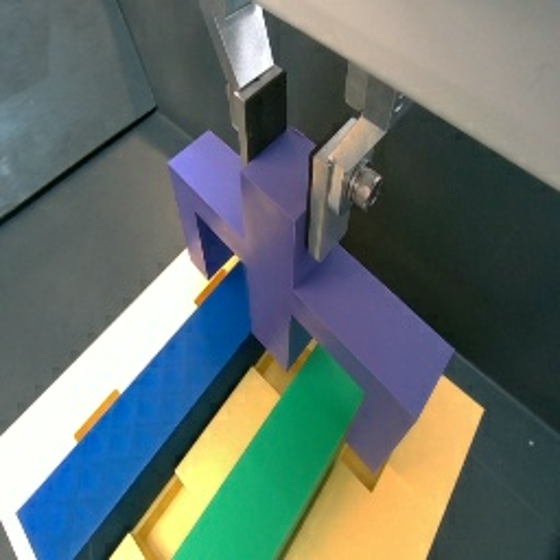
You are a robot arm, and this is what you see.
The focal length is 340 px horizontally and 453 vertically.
Prompt: Compare the depth of the point at (195, 241) and the point at (49, 340); which is closer to the camera?
Response: The point at (195, 241).

Prompt: Where along the depth axis is the point at (112, 42), counting from the camera?
Response: 448 mm.

Prompt: Between the point at (112, 42) and the point at (460, 475), what's the distance?
Response: 532 mm.

Prompt: what is distance between the point at (438, 267) and the point at (195, 241)
Response: 199 mm.

Prompt: What is the depth value of the point at (438, 267)?
Response: 285 mm.

Prompt: Could you estimate how far the point at (552, 377) is from the camera?
Response: 253 mm.

Prompt: Let me know the depth of the point at (460, 475).
Response: 252 mm.

Prompt: I need the actual distance from the point at (49, 340) to the point at (445, 372), not the on-screen one.
Response: 355 mm.

